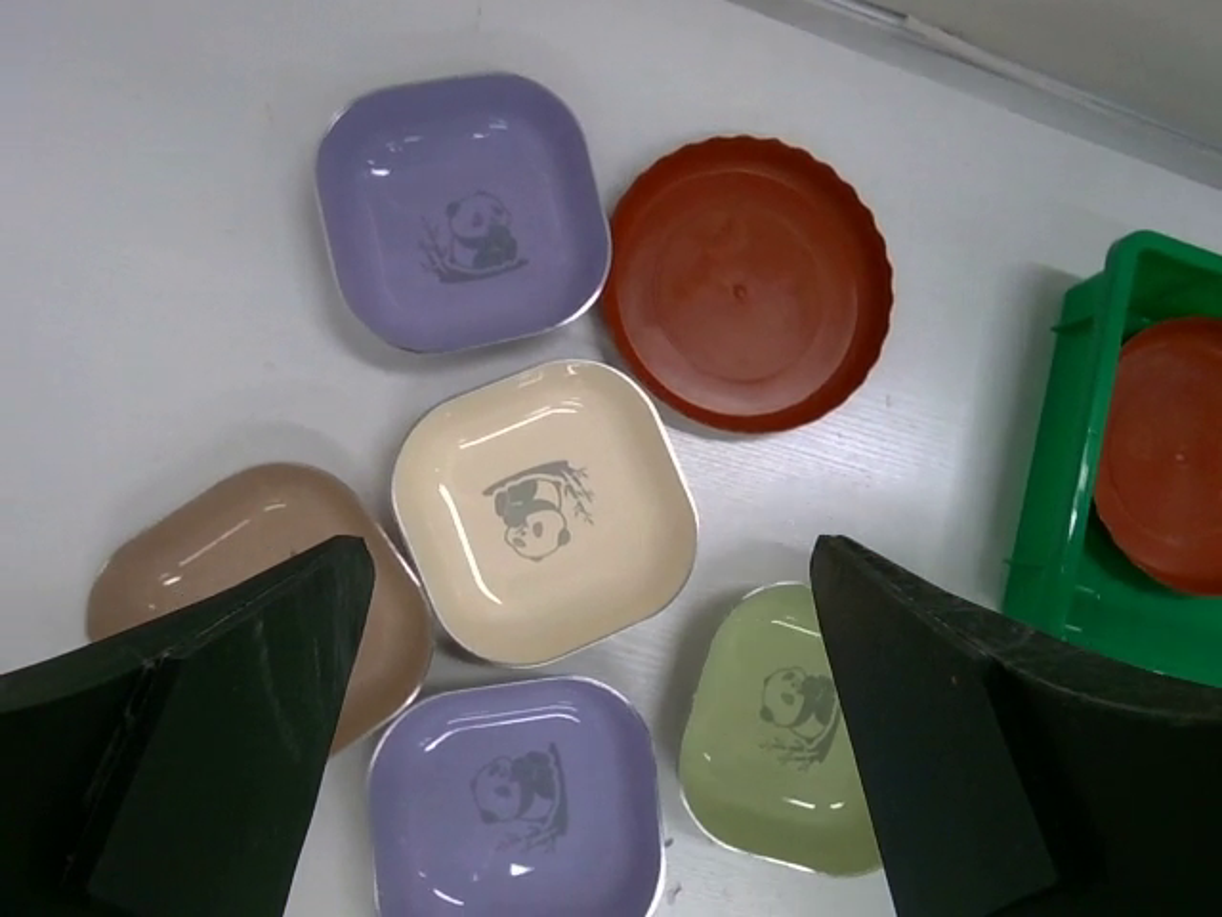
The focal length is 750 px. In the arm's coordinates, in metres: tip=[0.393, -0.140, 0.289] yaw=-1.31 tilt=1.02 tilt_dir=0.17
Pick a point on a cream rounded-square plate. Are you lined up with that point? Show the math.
Cream rounded-square plate: pixel (545, 511)
Spot straight below the gripper: (533, 560)
Offset right in the picture ≈ 0.006 m
Offset up in the picture ≈ 0.027 m
Picture right, in the arm's axes = (cos(yaw), sin(yaw)) = (cos(-1.31), sin(-1.31)) = (0.258, -0.966)
Picture up, in the arm's axes = (-sin(yaw), cos(yaw)) = (0.966, 0.258)
Move = offset right × picture right + offset up × picture up = 0.006 × (0.258, -0.966) + 0.027 × (0.966, 0.258) = (0.028, 0.001) m
Target = tip + move = (0.393, -0.140) + (0.028, 0.001) = (0.421, -0.139) m
Length of the move = √(0.028² + 0.001²) = 0.028 m
Lined up (within 0.02 m)? 0.028 ≥ 0.02, so no
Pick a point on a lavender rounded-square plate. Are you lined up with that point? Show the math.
Lavender rounded-square plate: pixel (464, 220)
Spot straight below the gripper: (533, 560)
Offset right in the picture ≈ -0.040 m
Offset up in the picture ≈ 0.189 m
Picture right, in the arm's axes = (cos(yaw), sin(yaw)) = (cos(-1.31), sin(-1.31)) = (0.258, -0.966)
Picture up, in the arm's axes = (-sin(yaw), cos(yaw)) = (0.966, 0.258)
Move = offset right × picture right + offset up × picture up = -0.040 × (0.258, -0.966) + 0.189 × (0.966, 0.258) = (0.172, 0.087) m
Target = tip + move = (0.393, -0.140) + (0.172, 0.087) = (0.565, -0.053) m
Length of the move = √(0.172² + 0.087²) = 0.193 m
Lined up (within 0.02 m)? 0.193 ≥ 0.02, so no
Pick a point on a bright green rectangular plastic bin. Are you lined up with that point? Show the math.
Bright green rectangular plastic bin: pixel (1072, 587)
Spot straight below the gripper: (533, 560)
Offset right in the picture ≈ 0.280 m
Offset up in the picture ≈ -0.017 m
Picture right, in the arm's axes = (cos(yaw), sin(yaw)) = (cos(-1.31), sin(-1.31)) = (0.258, -0.966)
Picture up, in the arm's axes = (-sin(yaw), cos(yaw)) = (0.966, 0.258)
Move = offset right × picture right + offset up × picture up = 0.280 × (0.258, -0.966) + (-0.017) × (0.966, 0.258) = (0.056, -0.275) m
Target = tip + move = (0.393, -0.140) + (0.056, -0.275) = (0.449, -0.415) m
Length of the move = √(0.056² + (-0.275)²) = 0.281 m
Lined up (within 0.02 m)? 0.281 ≥ 0.02, so no
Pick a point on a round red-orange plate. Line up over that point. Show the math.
Round red-orange plate: pixel (749, 287)
Spot straight below the gripper: (533, 560)
Offset right in the picture ≈ 0.125 m
Offset up in the picture ≈ 0.158 m
Picture right, in the arm's axes = (cos(yaw), sin(yaw)) = (cos(-1.31), sin(-1.31)) = (0.258, -0.966)
Picture up, in the arm's axes = (-sin(yaw), cos(yaw)) = (0.966, 0.258)
Move = offset right × picture right + offset up × picture up = 0.125 × (0.258, -0.966) + 0.158 × (0.966, 0.258) = (0.185, -0.080) m
Target = tip + move = (0.393, -0.140) + (0.185, -0.080) = (0.578, -0.220) m
Length of the move = √(0.185² + (-0.080)²) = 0.202 m
Lined up already (within 0.02 m)? 0.202 ≥ 0.02, so no
